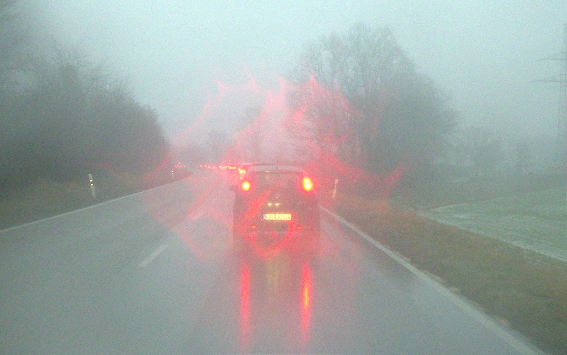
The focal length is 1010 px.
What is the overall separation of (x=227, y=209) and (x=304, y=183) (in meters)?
1.48

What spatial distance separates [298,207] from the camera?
1820 cm

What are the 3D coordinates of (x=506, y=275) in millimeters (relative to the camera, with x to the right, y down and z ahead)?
(2907, 1302, 13047)

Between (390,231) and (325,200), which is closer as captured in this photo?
(325,200)

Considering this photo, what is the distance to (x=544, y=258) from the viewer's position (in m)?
13.7

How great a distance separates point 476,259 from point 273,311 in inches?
175

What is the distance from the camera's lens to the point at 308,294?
1824cm

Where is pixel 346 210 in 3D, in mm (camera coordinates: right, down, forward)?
(1166, 657, 18260)

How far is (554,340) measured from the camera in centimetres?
874

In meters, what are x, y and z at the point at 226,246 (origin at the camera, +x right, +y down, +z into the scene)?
(-0.99, 1.30, 18.22)

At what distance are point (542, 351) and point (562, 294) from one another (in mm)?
2870

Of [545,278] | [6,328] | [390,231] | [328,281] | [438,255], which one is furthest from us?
[390,231]

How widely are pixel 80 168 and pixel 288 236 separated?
75.1 ft

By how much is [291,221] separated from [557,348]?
1005 centimetres

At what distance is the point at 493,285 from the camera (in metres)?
11.8

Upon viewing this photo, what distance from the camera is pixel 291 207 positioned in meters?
18.2

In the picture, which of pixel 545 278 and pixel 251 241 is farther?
pixel 251 241

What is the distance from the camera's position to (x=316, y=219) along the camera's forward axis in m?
18.3

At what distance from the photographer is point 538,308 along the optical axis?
1007 cm

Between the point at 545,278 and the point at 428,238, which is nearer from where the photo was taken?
the point at 545,278

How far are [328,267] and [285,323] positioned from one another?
1252 millimetres

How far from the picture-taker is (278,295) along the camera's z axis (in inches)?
713

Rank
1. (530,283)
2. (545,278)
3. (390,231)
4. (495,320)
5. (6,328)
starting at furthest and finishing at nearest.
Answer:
(390,231)
(545,278)
(530,283)
(495,320)
(6,328)
